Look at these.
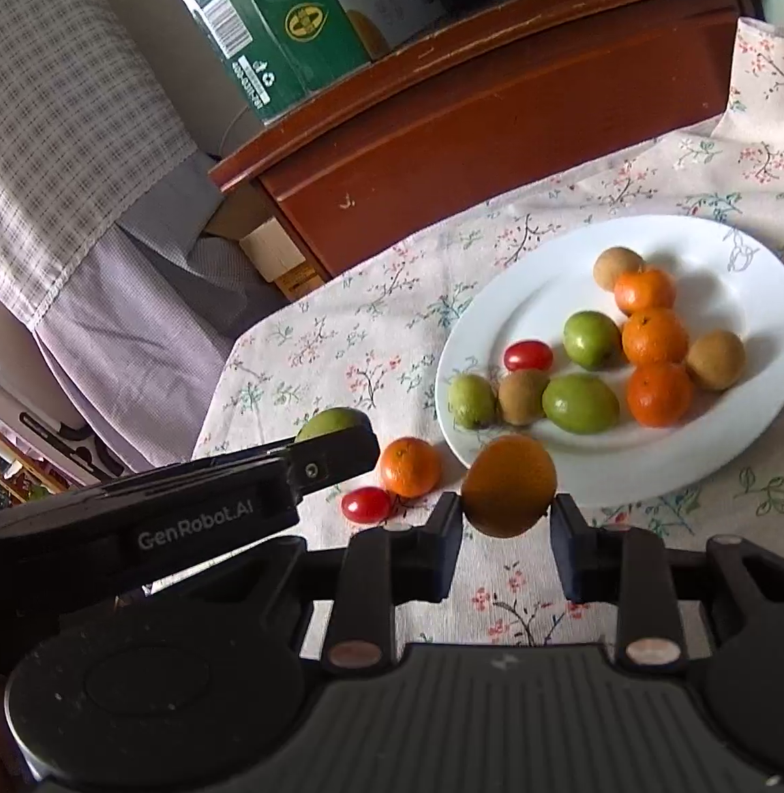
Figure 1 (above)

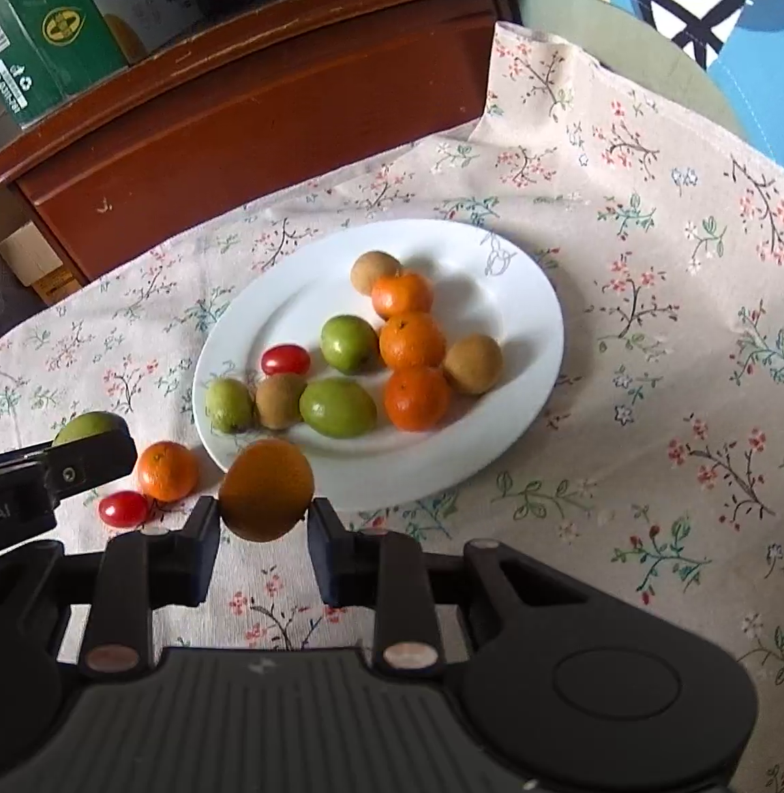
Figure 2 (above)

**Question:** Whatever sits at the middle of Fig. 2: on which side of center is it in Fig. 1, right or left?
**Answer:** Right.

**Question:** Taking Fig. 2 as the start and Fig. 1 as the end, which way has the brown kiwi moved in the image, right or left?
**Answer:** Right.

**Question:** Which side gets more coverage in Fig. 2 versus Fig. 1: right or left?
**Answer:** Right.

